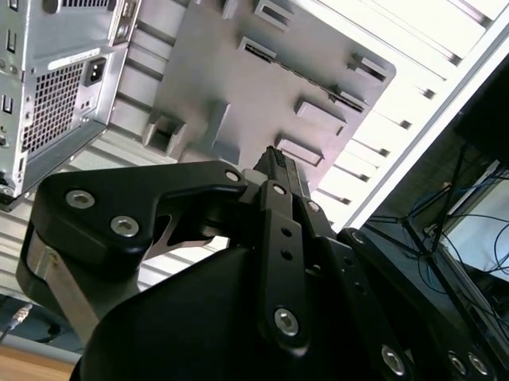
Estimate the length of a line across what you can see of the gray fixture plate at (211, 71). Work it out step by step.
True size ≈ 21.7 cm
Edge pixels: (170, 58), (359, 124)
Size in pixels = √((359 − 170)² + (124 − 58)²) = 200 px
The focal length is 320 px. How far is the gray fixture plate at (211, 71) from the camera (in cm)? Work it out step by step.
Distance = focal length × true size ÷ size in pixels = 320 × 21.7 ÷ 200 = 34.7 cm
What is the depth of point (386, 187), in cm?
40.6
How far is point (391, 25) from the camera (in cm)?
30.9
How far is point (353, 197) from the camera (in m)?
0.415
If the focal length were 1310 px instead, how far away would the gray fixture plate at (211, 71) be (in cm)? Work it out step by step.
Distance = focal length × true size ÷ size in pixels = 1310 × 21.7 ÷ 200 = 142.1 cm
